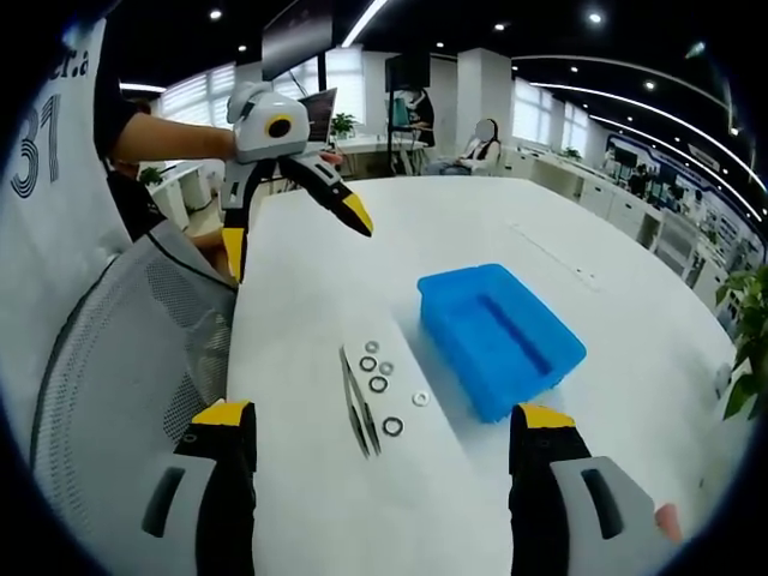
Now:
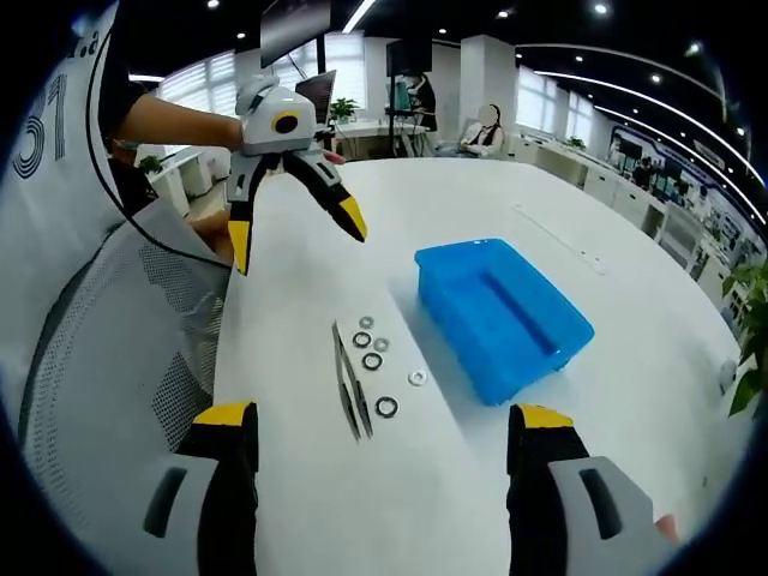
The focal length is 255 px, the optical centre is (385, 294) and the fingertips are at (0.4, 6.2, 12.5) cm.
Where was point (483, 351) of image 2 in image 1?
[482, 372]
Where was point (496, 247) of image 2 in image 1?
[494, 272]
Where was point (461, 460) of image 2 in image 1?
[462, 473]
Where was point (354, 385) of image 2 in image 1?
[362, 407]
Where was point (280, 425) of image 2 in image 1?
[285, 440]
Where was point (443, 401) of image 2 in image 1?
[445, 420]
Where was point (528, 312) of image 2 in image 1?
[525, 334]
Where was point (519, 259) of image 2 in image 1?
[516, 284]
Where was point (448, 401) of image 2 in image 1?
[450, 420]
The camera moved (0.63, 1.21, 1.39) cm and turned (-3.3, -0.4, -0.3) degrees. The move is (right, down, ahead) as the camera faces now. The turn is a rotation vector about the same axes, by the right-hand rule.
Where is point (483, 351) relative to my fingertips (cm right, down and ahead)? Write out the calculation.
Same point in image 1: (482, 372)
Lens distortion: small
Corrected for the turn = (482, 372) rotated by (3.3, 0.4, 0.3) degrees = (482, 357)
Disparity in y = 357 − 351 = 6 px, too small to triangulate
Depth by eye ≈ 17.7 cm
Right of the camera ≈ 7.2 cm
Down from the camera ≈ 4.2 cm
Offset = (right, down, depth) − fingertips = (7.2, 4.2, 17.7) − (0.4, 6.2, 12.5) = (6.8, -2.0, 5.2) cm
Between the fingers? no
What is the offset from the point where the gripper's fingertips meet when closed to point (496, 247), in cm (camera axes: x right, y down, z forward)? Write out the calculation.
Same point in image 1: (494, 272)
Lens distortion: too large to triangulate
Depth by eye ≈ 28.8 cm
Right of the camera ≈ 13.5 cm
Down from the camera ≈ -5.7 cm
Offset = (right, down, depth) − fingertips = (13.5, -5.7, 28.8) − (0.4, 6.2, 12.5) = (13.1, -11.9, 16.3) cm
Between the fingers? no
